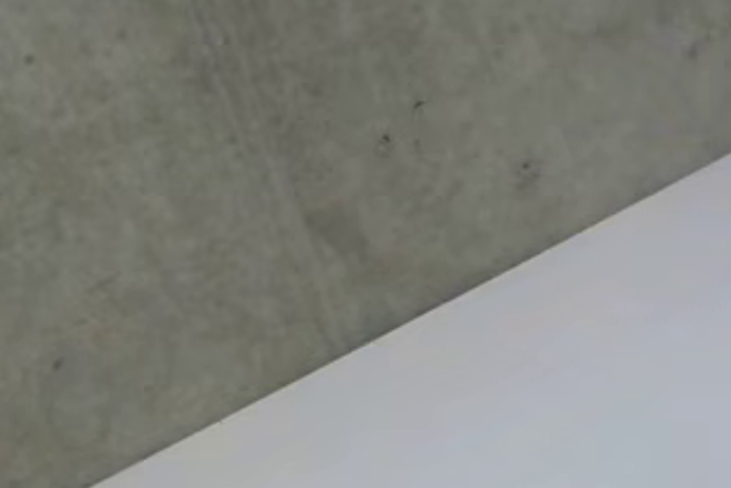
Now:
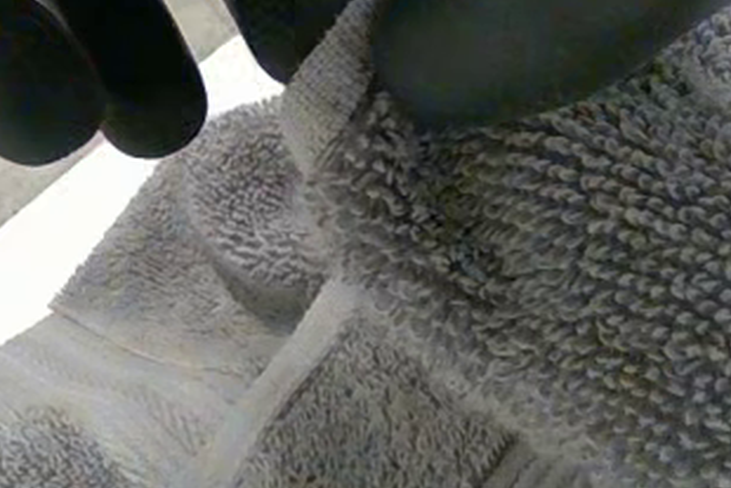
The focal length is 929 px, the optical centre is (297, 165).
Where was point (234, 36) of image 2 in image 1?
[333, 361]
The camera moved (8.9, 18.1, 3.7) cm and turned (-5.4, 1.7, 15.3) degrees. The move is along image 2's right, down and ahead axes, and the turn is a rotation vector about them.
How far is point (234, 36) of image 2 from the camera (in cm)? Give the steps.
Match in image 1: (333, 361)
Lens distortion: small
With the camera's turn undone = (333, 361) rotated by (5.4, -1.7, -15.3) degrees = (344, 259)
Shift in y = 259 - 36 = 223 px
Pixels from centre = 259 - 165 = 94 px
Depth = (focal length * move down - pixels from centre * move ahead) / shift = (929 * 18.1 - 94 * 3.7) / 223 = (16814.9 - 347.8) / 223 = 16467.1 / 223 = 73.8 cm
